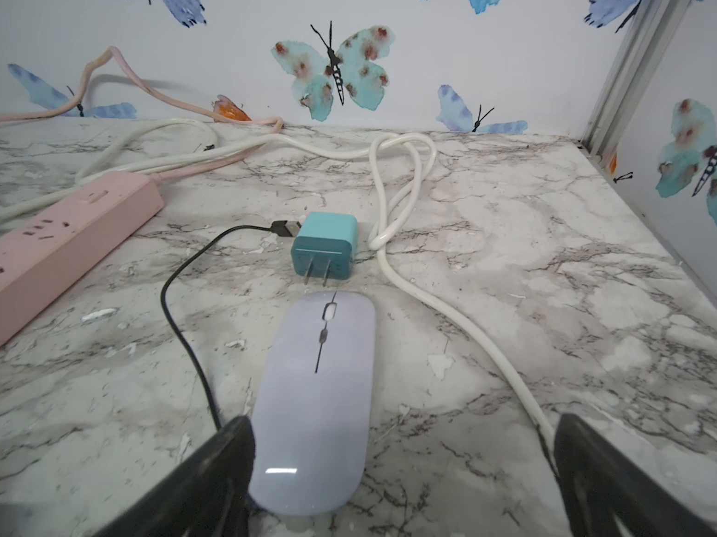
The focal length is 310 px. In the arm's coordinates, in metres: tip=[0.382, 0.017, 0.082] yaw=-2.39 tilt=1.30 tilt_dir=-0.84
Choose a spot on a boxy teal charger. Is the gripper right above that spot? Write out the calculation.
Boxy teal charger: pixel (323, 246)
Where the gripper would land: (388, 498)
Offset right in the picture ≈ -0.050 m
Offset up in the picture ≈ 0.129 m
Picture right, in the arm's axes = (cos(yaw), sin(yaw)) = (cos(-2.39), sin(-2.39)) = (-0.731, -0.683)
Picture up, in the arm's axes = (-sin(yaw), cos(yaw)) = (0.683, -0.731)
Move = offset right × picture right + offset up × picture up = -0.050 × (-0.731, -0.683) + 0.129 × (0.683, -0.731) = (0.125, -0.060) m
Goal = tip + move = (0.382, 0.017) + (0.125, -0.060) = (0.507, -0.043) m
Length of the move = √(0.125² + (-0.060)²) = 0.139 m
Lined up (within 0.02 m)? 0.139 ≥ 0.02, so no
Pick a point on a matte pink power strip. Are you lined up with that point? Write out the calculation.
Matte pink power strip: pixel (46, 252)
Where the gripper would land: (388, 498)
Offset right in the picture ≈ -0.222 m
Offset up in the picture ≈ 0.111 m
Picture right, in the arm's axes = (cos(yaw), sin(yaw)) = (cos(-2.39), sin(-2.39)) = (-0.731, -0.683)
Picture up, in the arm's axes = (-sin(yaw), cos(yaw)) = (0.683, -0.731)
Move = offset right × picture right + offset up × picture up = -0.222 × (-0.731, -0.683) + 0.111 × (0.683, -0.731) = (0.238, 0.070) m
Goal = tip + move = (0.382, 0.017) + (0.238, 0.070) = (0.620, 0.087) m
Length of the move = √(0.238² + 0.070²) = 0.248 m
Lined up (within 0.02 m)? 0.248 ≥ 0.02, so no
